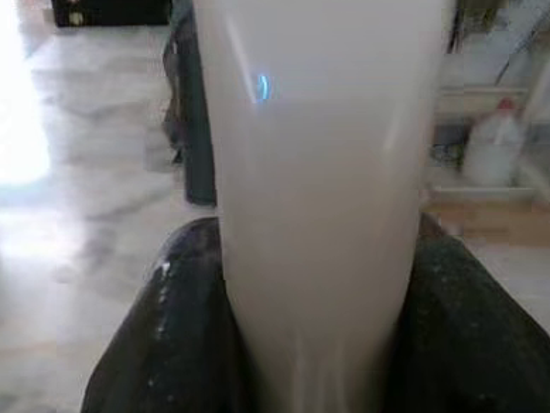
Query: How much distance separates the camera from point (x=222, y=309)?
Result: 2.6 in
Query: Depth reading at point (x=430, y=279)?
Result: 2.6 in
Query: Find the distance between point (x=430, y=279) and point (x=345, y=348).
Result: 0.5 in
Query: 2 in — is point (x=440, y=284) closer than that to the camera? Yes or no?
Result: No
